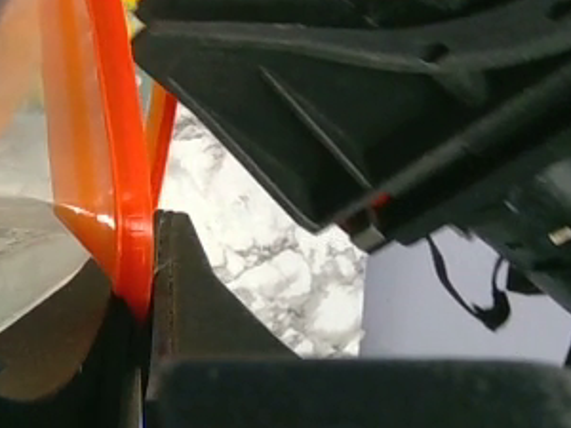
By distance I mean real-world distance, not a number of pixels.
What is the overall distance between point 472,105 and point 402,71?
23mm

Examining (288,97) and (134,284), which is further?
(288,97)

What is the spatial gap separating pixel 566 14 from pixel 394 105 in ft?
0.16

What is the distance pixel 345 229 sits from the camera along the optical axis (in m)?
0.24

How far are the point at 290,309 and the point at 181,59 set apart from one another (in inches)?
23.37

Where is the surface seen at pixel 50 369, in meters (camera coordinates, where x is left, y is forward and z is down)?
(0.023, 0.072, 0.015)

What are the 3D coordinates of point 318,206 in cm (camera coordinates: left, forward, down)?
(-1.0, 23.0, -0.3)

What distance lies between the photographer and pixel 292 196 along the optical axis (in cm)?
22.8

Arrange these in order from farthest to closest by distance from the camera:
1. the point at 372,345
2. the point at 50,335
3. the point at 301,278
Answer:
the point at 372,345 → the point at 301,278 → the point at 50,335

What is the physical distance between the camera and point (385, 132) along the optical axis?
0.22 metres

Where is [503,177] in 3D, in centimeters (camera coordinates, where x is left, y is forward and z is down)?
(-6.1, 22.0, -1.1)

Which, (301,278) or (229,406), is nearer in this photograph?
(229,406)

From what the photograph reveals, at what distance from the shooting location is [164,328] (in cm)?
8.8

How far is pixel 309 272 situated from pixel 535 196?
57.3cm

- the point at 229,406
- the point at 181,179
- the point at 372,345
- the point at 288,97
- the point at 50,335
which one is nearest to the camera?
the point at 229,406

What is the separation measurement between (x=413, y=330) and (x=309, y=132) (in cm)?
73.7

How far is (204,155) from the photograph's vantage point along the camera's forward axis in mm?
635

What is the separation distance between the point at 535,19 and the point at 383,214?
7.2 centimetres

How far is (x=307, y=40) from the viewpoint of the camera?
201mm

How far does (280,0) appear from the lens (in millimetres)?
220

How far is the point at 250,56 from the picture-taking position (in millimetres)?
208

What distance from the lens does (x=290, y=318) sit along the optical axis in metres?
0.79

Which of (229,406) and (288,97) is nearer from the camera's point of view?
(229,406)
